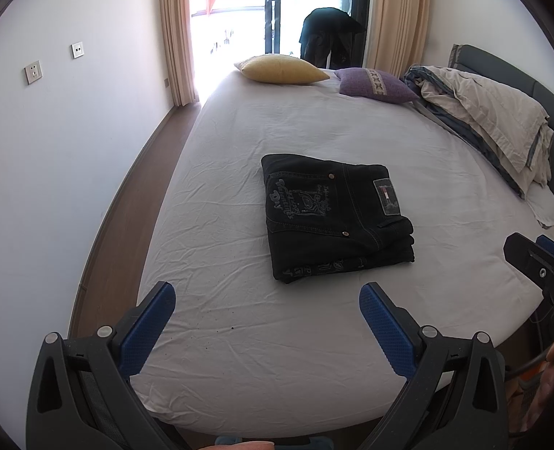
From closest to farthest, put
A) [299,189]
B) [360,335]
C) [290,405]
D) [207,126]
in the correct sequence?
[290,405]
[360,335]
[299,189]
[207,126]

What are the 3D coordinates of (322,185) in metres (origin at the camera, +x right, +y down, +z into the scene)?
(0.074, -0.064, 0.355)

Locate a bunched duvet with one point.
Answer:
[491, 113]

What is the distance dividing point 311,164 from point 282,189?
87mm

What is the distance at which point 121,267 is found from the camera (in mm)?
920

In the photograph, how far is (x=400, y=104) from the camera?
972 millimetres

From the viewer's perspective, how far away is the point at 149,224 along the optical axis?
1.10m

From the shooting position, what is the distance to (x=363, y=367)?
0.660 ft

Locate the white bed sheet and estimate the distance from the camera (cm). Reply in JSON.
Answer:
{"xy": [237, 334], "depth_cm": 22.0}

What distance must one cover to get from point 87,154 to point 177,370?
1209 mm

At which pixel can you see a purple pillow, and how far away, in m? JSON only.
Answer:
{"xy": [376, 84], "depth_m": 0.871}

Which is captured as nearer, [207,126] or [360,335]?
[360,335]

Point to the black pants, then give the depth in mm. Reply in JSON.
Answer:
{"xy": [334, 216], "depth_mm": 324}

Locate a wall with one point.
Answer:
(75, 149)

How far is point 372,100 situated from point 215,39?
2.25 m

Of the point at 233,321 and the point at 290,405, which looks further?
the point at 233,321

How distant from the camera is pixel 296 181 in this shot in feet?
1.14

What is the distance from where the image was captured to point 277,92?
775 mm

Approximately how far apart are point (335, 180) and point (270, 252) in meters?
0.17

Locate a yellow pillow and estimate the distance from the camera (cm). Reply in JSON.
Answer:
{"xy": [281, 69], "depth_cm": 80.6}

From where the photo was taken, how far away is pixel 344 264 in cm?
28.1

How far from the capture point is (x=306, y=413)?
16.5 centimetres

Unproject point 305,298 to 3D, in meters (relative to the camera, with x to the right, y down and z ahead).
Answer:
(0.035, 0.088, 0.257)
